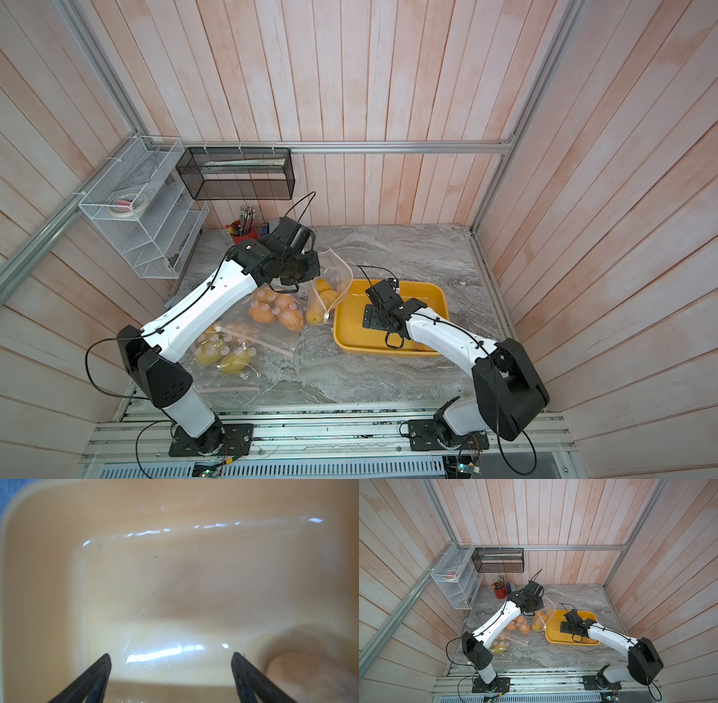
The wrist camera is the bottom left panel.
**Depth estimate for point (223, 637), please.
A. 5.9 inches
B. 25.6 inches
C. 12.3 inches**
A. 5.9 inches

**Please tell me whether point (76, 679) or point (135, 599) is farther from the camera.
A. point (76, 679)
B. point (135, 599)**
B. point (135, 599)

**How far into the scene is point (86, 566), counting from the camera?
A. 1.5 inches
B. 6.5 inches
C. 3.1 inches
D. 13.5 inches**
B. 6.5 inches

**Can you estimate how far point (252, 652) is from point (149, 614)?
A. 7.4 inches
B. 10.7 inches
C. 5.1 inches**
C. 5.1 inches

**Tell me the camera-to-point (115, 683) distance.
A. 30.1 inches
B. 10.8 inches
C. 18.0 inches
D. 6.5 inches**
D. 6.5 inches

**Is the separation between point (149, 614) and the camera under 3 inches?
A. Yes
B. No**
B. No

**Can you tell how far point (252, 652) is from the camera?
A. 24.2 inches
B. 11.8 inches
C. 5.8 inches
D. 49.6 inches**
C. 5.8 inches

